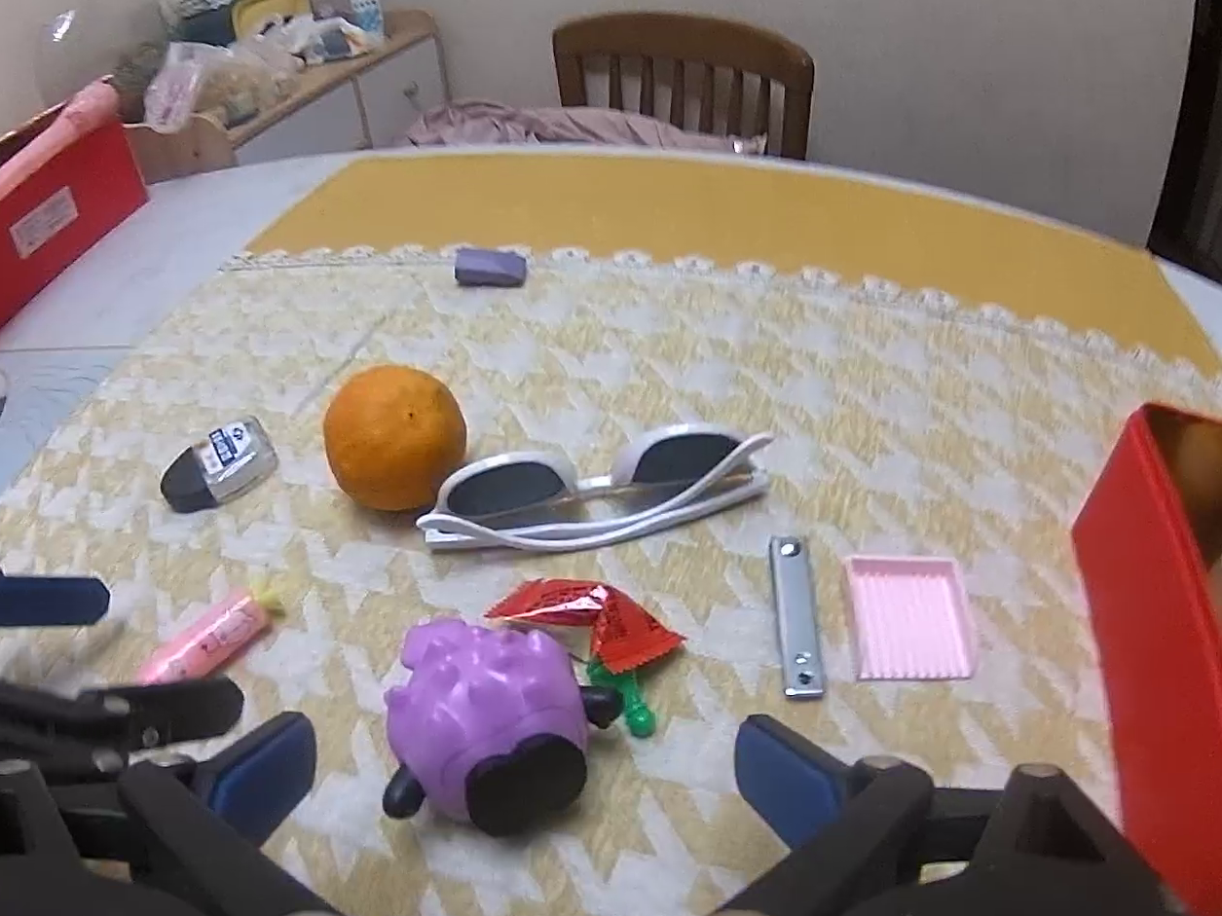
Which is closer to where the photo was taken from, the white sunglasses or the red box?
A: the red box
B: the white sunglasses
A
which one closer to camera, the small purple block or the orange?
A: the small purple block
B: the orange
B
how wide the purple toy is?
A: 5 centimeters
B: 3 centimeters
A
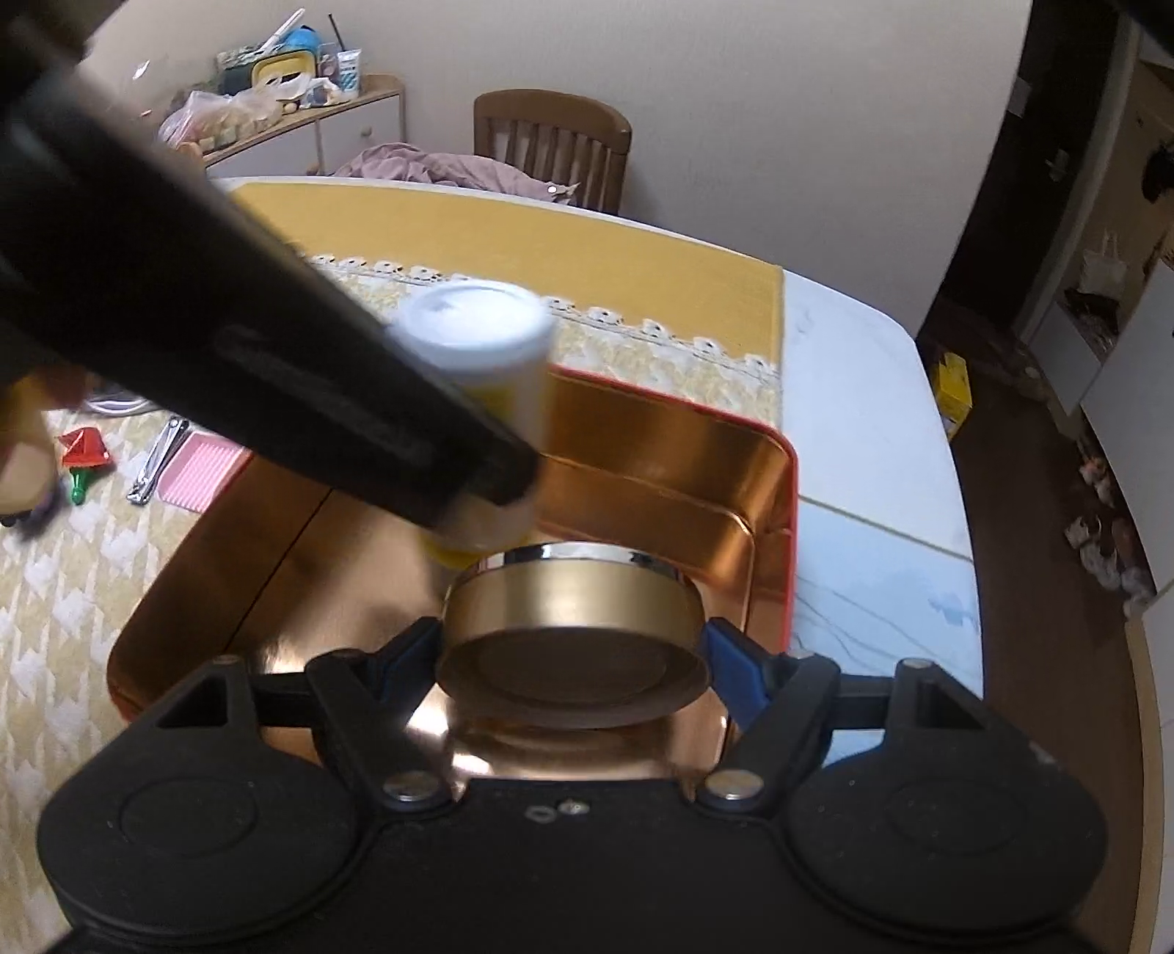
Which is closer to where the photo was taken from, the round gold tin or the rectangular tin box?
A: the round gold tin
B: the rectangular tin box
A
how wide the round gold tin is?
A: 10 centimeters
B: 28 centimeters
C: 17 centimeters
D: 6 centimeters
D
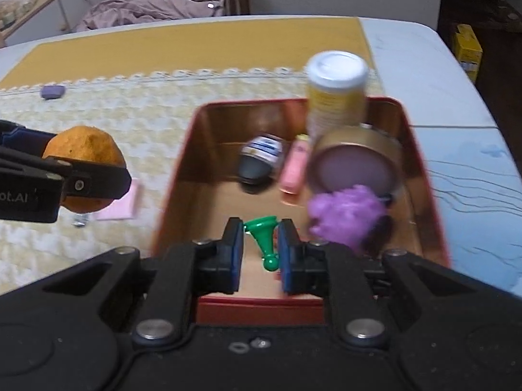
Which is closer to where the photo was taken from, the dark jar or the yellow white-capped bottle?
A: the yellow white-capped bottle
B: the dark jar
A
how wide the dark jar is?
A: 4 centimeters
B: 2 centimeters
A
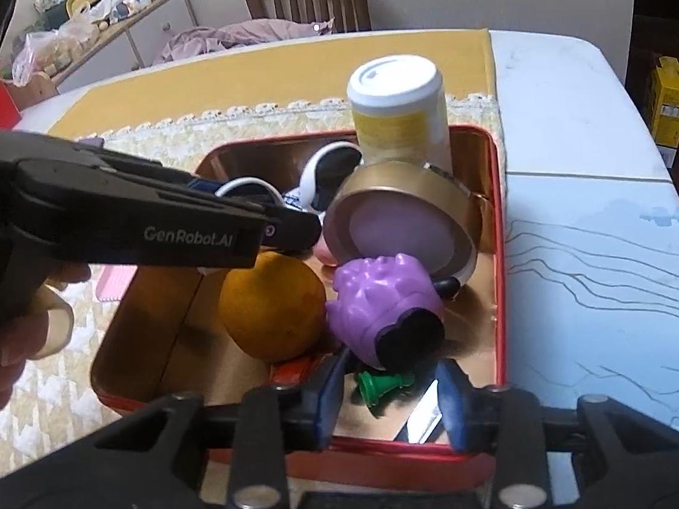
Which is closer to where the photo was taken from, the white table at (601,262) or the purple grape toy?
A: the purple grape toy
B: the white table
A
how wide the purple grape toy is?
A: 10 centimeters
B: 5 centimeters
B
